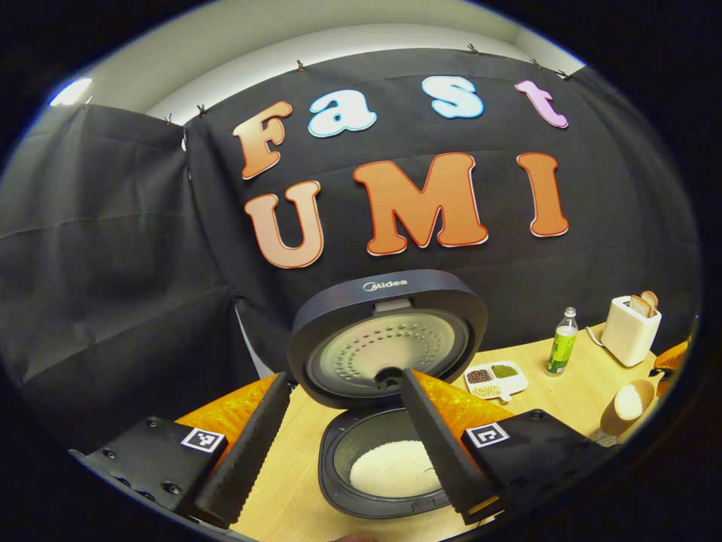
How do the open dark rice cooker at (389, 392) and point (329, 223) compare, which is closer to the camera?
the open dark rice cooker at (389, 392)
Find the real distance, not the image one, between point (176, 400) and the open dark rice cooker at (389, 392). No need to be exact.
74 cm
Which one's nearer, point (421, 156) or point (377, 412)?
point (377, 412)
